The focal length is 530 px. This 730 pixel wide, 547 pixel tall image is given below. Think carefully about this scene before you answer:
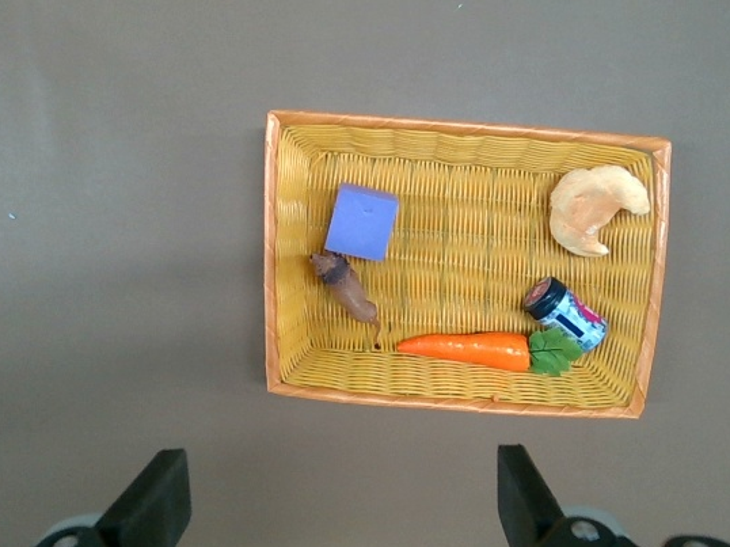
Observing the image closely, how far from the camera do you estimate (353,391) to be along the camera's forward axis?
0.54 meters

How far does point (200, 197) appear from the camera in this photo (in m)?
0.58

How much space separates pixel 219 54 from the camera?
1.815 ft

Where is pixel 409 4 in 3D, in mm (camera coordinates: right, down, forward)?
(46, -280, 538)

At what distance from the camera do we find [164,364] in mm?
609

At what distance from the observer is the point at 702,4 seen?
0.53 metres

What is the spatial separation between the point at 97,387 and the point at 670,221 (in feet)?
2.21

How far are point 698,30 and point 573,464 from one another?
49.6cm

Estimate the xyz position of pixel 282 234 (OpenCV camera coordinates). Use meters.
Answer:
(-0.081, -0.039, 0.523)

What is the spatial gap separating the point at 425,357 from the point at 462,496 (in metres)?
0.18

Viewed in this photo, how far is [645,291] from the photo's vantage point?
52.0 centimetres

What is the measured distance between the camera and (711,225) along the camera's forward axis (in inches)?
22.03

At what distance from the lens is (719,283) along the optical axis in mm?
569

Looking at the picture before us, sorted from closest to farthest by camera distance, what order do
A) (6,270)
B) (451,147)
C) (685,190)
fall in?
(451,147) → (685,190) → (6,270)

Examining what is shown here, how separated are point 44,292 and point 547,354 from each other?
1.845ft

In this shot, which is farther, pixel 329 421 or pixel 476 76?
pixel 329 421

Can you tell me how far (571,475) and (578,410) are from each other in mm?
119

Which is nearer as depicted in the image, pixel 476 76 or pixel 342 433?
pixel 476 76

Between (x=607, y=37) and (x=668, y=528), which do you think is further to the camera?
(x=668, y=528)

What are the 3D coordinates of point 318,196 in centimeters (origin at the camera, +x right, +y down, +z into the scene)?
(-5.0, -8.3, 56.4)

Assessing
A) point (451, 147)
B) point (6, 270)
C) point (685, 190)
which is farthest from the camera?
point (6, 270)

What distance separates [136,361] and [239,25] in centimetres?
39.0

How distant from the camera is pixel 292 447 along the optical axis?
618 mm
